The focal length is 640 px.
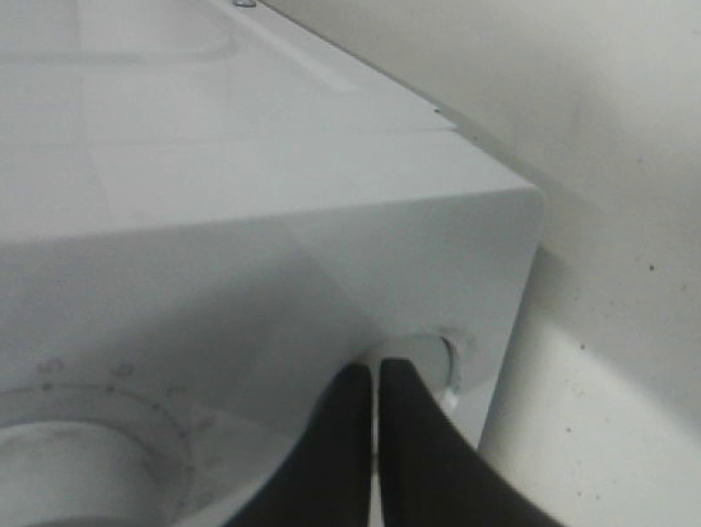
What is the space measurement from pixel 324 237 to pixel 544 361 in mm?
74

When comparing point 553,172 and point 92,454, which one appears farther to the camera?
point 553,172

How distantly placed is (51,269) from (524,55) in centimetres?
11.2

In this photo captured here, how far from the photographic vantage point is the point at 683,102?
0.368ft

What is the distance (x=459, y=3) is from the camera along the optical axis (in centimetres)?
16.3

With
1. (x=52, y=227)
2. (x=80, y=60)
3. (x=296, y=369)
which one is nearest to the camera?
(x=52, y=227)

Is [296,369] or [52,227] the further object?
[296,369]

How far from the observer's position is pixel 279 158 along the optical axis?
11.1cm

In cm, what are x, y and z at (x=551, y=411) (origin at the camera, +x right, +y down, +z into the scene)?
(4.5, 3.3, 14.5)

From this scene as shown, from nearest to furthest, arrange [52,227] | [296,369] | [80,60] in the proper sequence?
[52,227] < [296,369] < [80,60]

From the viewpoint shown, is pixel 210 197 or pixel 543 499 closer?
pixel 210 197

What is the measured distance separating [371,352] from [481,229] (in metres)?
0.029

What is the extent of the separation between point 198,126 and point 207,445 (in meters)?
0.055

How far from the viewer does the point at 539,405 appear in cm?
14.8

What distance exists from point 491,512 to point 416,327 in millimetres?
45

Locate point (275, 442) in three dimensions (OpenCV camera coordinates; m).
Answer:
(-0.013, 0.030, 0.111)

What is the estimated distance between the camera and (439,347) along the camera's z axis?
0.121 meters

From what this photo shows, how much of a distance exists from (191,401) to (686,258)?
0.088 metres

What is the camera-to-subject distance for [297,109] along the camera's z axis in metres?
0.136

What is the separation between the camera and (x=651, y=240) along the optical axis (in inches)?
4.70

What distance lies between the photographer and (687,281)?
11.4 centimetres

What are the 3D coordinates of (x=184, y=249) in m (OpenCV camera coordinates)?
(-0.022, -0.002, 0.086)

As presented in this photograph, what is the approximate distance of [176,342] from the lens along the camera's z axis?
0.300ft
